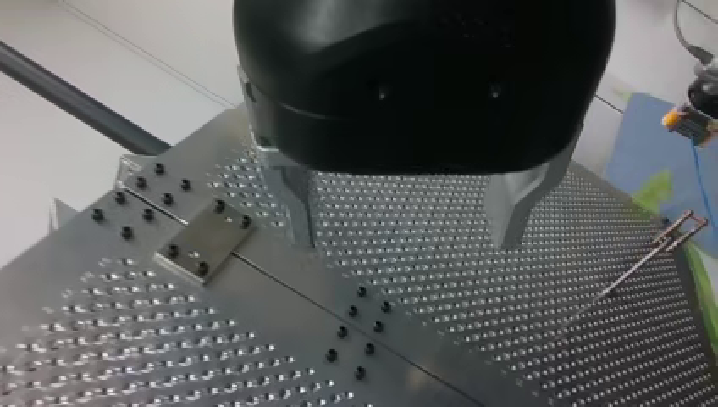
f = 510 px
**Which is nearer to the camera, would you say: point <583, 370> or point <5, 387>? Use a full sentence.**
Looking at point <583, 370> and point <5, 387>, the camera sits closer to point <5, 387>.

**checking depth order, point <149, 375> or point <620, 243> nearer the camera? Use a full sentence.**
Between point <620, 243> and point <149, 375>, the nearer to the camera turns out to be point <149, 375>.

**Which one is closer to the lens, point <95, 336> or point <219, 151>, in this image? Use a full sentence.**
Comparing point <95, 336> and point <219, 151>, the smaller distance from the camera belongs to point <95, 336>.

